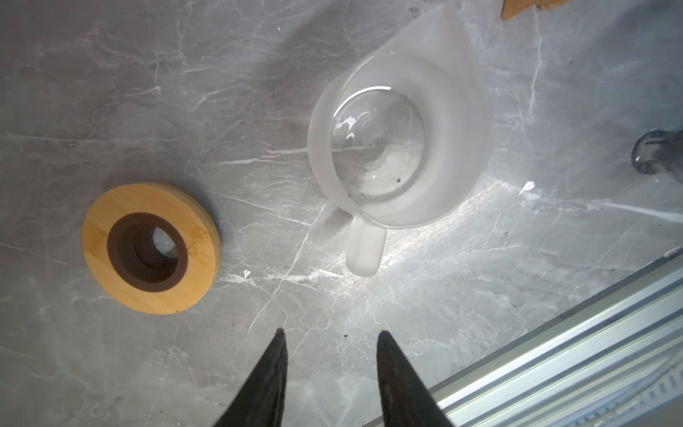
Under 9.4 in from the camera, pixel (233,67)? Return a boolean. true
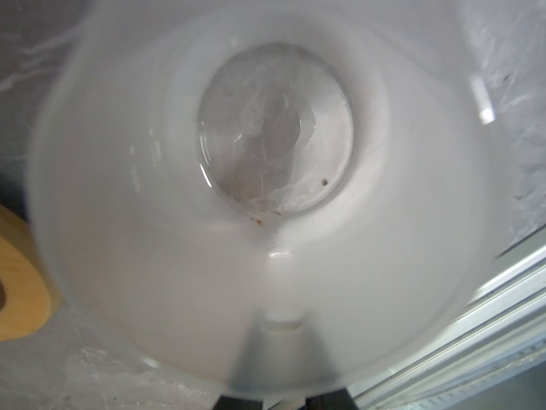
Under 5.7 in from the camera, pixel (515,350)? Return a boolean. false
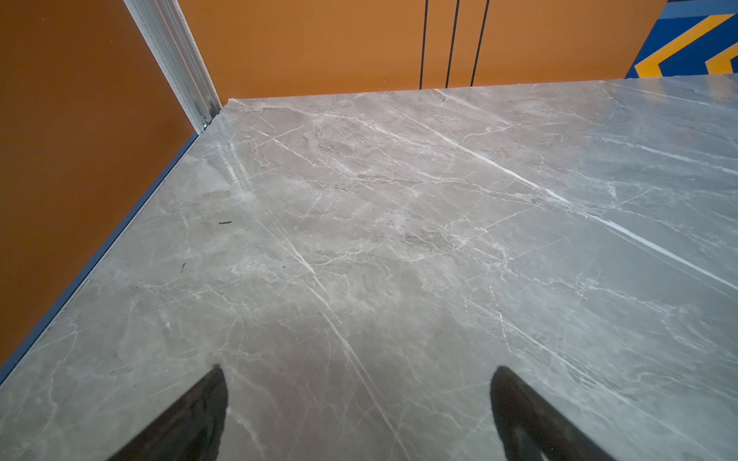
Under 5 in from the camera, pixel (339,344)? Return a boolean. false
